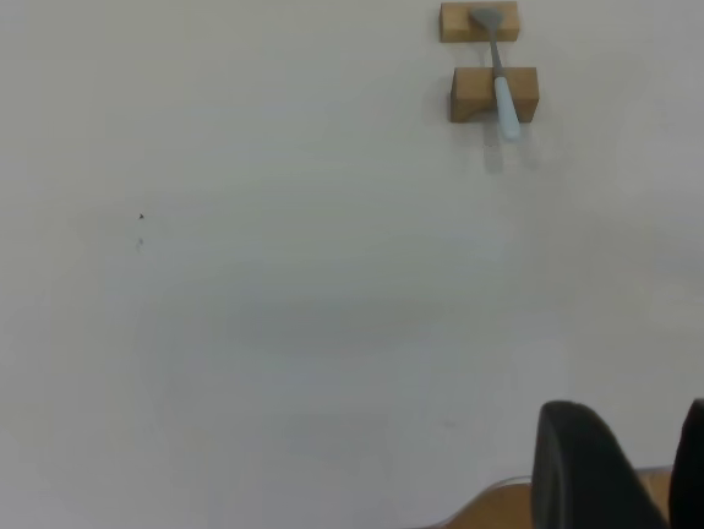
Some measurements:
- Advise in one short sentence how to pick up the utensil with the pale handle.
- Grip it gently across the handle and lift it straight up so the supports underneath aren't disturbed.
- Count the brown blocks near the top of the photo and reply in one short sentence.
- There are two brown blocks.
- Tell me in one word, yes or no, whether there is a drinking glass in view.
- No
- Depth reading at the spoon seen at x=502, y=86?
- Roughly 56.0 centimeters
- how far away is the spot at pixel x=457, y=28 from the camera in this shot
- Roughly 62.3 centimeters
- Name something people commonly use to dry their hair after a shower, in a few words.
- A towel or hair dryer
